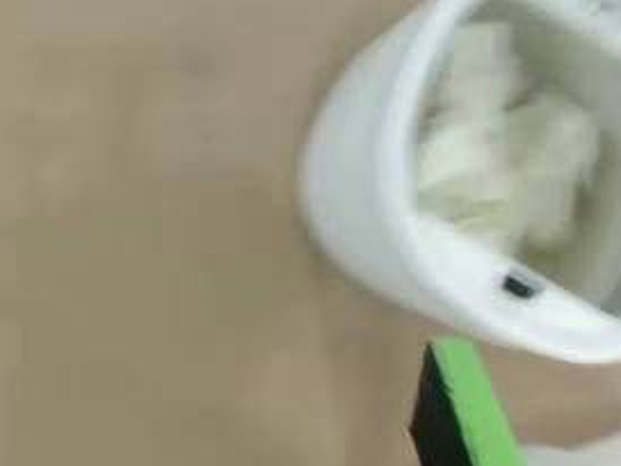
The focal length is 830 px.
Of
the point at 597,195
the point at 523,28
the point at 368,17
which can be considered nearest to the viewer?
the point at 523,28

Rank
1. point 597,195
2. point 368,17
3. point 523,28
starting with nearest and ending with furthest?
1. point 523,28
2. point 597,195
3. point 368,17

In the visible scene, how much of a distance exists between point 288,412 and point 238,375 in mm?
30

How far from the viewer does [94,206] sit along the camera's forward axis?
364mm

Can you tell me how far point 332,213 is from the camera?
33.3 centimetres

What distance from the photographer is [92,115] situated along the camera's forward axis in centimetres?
36.2

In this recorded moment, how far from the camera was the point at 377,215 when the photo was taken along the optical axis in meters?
0.271

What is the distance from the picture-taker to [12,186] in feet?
1.168

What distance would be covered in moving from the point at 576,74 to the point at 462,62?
5.6 cm

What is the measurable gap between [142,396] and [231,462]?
0.173ft

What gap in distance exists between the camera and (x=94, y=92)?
1.188ft

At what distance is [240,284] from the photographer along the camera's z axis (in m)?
0.379

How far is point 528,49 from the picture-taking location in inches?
13.26

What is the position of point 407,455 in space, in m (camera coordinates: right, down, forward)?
(0.049, 0.109, 0.398)

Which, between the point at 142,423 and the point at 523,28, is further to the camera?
the point at 142,423

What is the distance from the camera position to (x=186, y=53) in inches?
14.58

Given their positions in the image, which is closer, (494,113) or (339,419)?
(494,113)

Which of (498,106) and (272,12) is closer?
(498,106)

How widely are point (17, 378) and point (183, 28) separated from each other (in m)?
0.179

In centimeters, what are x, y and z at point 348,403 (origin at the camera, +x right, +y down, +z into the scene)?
(1.9, 8.1, 39.1)

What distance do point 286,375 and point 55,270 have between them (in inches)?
4.58

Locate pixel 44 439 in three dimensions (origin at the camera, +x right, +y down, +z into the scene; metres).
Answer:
(-0.120, 0.098, 0.363)

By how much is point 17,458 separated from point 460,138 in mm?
242
